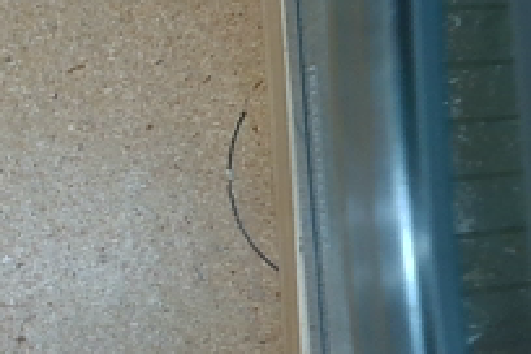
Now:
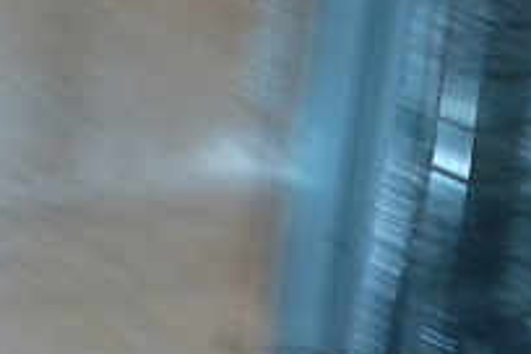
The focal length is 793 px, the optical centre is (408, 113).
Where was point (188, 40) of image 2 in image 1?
[165, 178]
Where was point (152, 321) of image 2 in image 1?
out of view
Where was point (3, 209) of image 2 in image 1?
out of view
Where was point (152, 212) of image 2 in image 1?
out of view
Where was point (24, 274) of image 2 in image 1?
out of view
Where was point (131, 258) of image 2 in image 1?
out of view
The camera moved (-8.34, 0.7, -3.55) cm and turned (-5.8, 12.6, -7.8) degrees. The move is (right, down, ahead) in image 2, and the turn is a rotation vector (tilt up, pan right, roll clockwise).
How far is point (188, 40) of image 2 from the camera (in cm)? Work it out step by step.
Same point in image 1: (165, 178)
Lens distortion: small
Corrected for the turn = (165, 178) rotated by (5.8, -12.6, 7.8) degrees = (-44, 50)
Parallax in x = -44 - 188 = -232 px
Pixels from centre = -44 - 408 = -452 px
Depth = (focal length * move right - pixels from centre * move ahead) / parallax = (793 * (-8.34) - (-452) * (-3.55)) / (-232) = (-6613.62 - 1604.6) / (-232) = -8218.22 / (-232) = 35.4 cm
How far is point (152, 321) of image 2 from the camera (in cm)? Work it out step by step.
Same point in image 1: out of view, so can't triangulate
Estimated depth: about 37.1 cm
